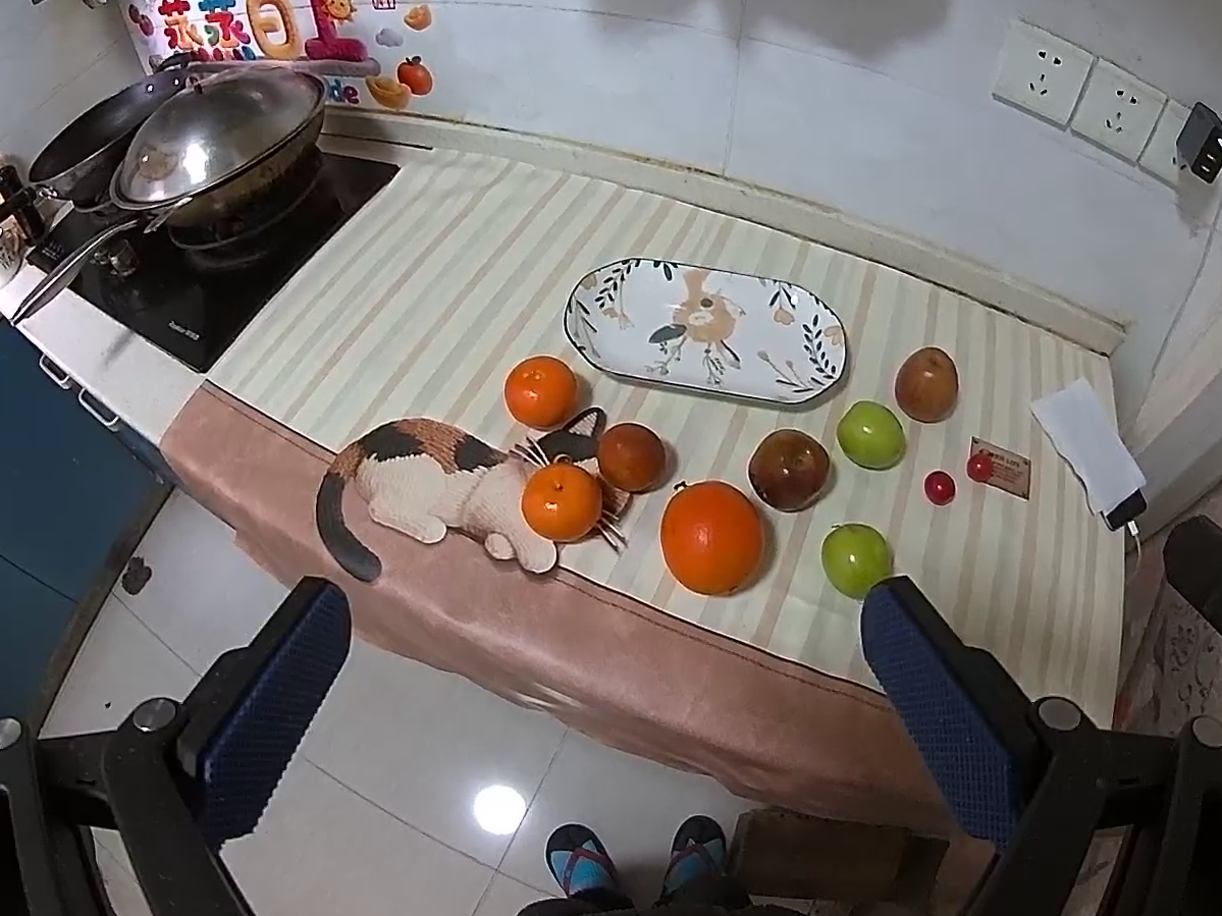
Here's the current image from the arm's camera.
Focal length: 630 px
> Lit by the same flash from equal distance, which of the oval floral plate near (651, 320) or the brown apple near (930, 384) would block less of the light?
The brown apple
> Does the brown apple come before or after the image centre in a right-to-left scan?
Before
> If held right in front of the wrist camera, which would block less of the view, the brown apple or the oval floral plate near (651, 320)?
The brown apple
